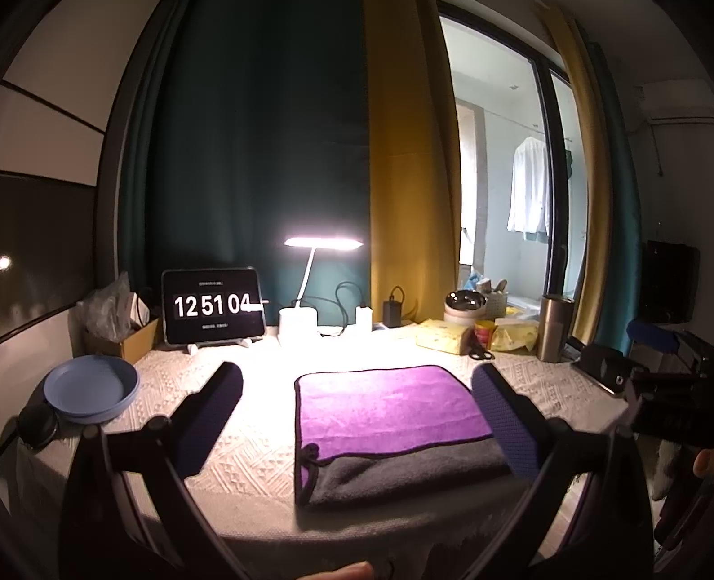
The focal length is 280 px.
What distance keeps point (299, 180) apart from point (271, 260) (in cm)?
21.8

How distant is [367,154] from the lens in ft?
2.181

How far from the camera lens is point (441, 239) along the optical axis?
2.425 ft

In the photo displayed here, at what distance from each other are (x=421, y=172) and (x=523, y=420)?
0.714 metres

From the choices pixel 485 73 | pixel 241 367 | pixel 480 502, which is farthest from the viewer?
pixel 485 73

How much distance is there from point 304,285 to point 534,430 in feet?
2.094

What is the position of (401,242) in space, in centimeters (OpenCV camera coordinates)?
(12.3, -13.1, 74.6)

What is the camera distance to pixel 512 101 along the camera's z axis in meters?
2.018

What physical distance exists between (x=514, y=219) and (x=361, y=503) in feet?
7.512

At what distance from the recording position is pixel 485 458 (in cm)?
25.3

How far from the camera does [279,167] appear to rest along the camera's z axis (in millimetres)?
623

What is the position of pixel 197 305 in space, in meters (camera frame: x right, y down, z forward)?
(-0.373, 0.037, 0.566)

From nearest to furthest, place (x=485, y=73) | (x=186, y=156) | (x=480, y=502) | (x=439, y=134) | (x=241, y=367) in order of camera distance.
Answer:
(x=480, y=502)
(x=241, y=367)
(x=186, y=156)
(x=439, y=134)
(x=485, y=73)

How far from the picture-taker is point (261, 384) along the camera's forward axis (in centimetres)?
45.0

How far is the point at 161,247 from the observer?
0.582 m

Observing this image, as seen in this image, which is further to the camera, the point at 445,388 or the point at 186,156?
the point at 186,156

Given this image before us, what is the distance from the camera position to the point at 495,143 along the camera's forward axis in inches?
85.76

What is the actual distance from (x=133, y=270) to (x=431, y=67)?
1.003 m

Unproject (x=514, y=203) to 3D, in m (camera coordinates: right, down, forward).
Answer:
(1.292, -0.702, 1.904)

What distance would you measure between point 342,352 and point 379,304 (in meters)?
0.220

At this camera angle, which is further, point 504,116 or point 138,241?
point 504,116

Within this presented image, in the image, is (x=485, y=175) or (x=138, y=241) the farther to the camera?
(x=485, y=175)

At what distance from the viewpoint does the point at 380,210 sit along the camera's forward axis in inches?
28.43
